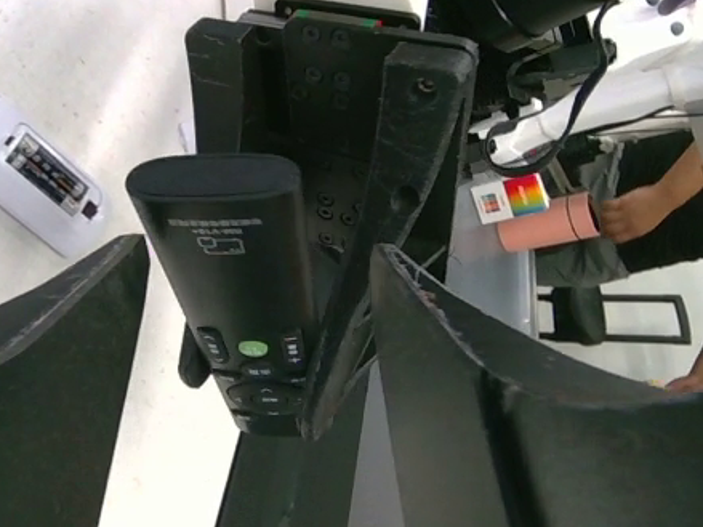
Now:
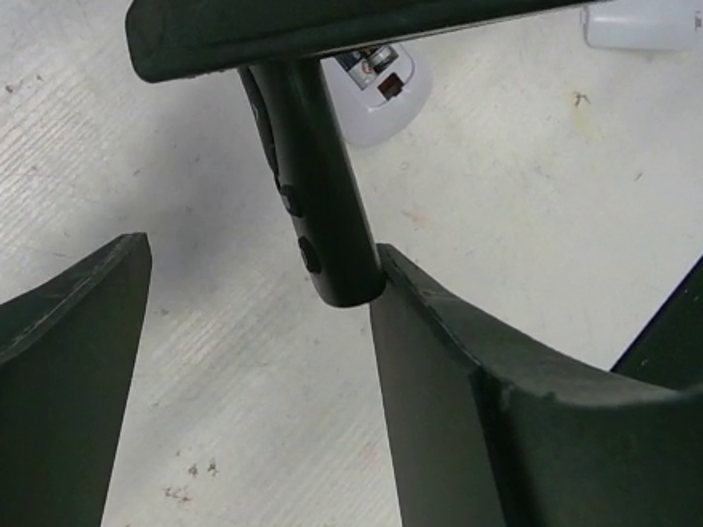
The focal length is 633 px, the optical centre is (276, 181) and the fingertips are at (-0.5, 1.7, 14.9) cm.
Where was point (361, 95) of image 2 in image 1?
[70, 219]
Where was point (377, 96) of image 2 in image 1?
[82, 219]
